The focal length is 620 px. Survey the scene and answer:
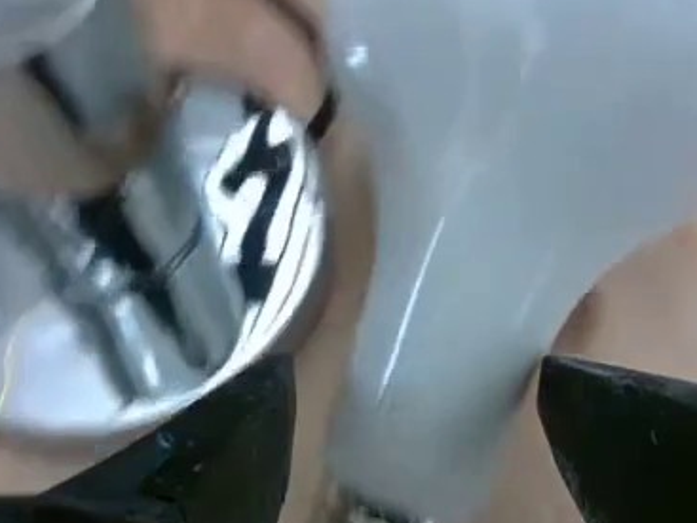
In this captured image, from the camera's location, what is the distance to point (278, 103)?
179mm

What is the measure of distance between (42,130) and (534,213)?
79 millimetres

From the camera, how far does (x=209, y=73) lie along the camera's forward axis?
7.20 inches

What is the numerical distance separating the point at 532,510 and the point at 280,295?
0.069 meters

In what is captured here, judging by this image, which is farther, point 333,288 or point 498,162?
point 333,288

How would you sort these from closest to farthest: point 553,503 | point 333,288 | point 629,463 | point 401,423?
1. point 629,463
2. point 401,423
3. point 553,503
4. point 333,288

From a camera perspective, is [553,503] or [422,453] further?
[553,503]

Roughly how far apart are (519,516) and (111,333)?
94 mm

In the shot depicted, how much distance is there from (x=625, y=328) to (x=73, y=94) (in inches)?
4.95

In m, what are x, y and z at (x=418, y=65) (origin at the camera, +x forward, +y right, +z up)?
(0.107, 0.012, 0.034)

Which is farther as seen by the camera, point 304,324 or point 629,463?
point 304,324

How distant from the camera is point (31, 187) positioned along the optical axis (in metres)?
0.100

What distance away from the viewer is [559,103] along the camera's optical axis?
0.103 meters

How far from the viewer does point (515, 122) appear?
0.104 metres

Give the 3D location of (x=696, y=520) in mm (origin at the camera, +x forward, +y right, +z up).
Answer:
(66, 38, -28)

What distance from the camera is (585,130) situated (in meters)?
0.104

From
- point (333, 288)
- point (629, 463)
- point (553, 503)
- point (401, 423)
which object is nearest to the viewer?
point (629, 463)

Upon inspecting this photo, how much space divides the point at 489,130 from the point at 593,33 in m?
0.023

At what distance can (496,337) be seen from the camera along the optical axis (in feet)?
0.332

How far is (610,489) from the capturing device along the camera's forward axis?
0.082 meters

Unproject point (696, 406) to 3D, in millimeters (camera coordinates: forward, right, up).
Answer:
(65, 37, -15)

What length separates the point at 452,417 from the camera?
0.325 ft

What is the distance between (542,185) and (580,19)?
0.089 ft
